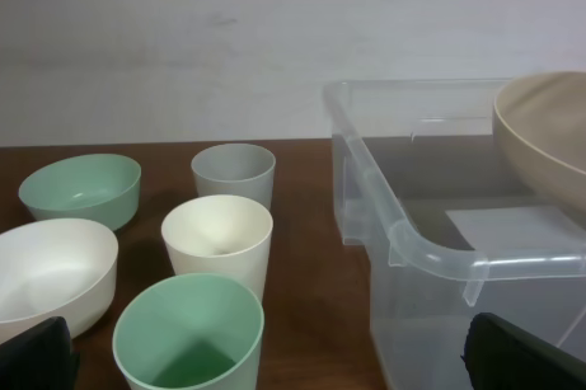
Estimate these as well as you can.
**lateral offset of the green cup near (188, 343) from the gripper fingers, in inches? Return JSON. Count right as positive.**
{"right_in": -2.2}

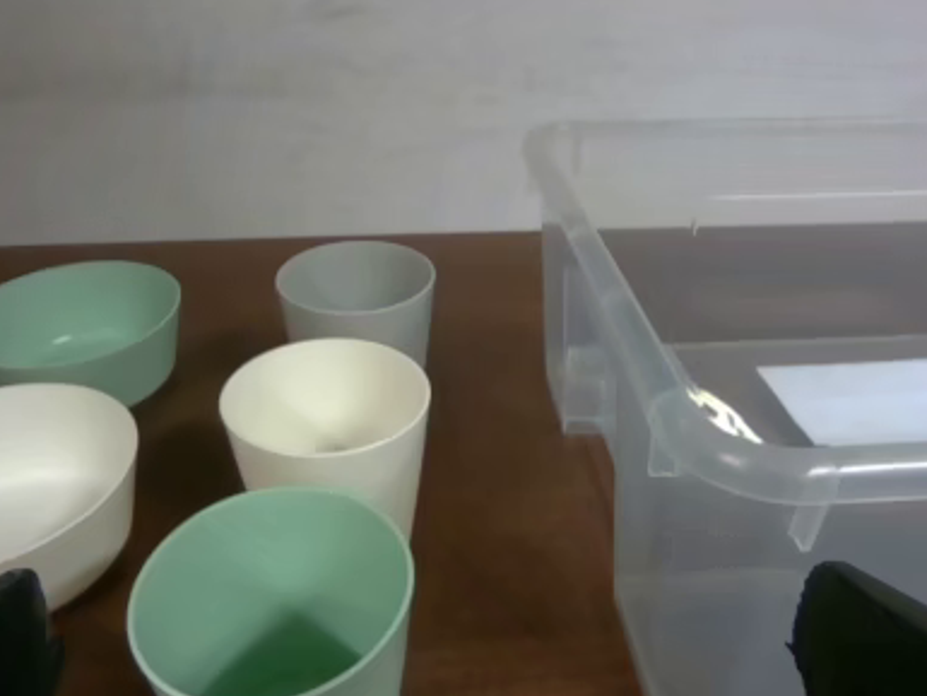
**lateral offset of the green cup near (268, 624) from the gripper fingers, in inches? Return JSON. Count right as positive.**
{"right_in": -2.2}

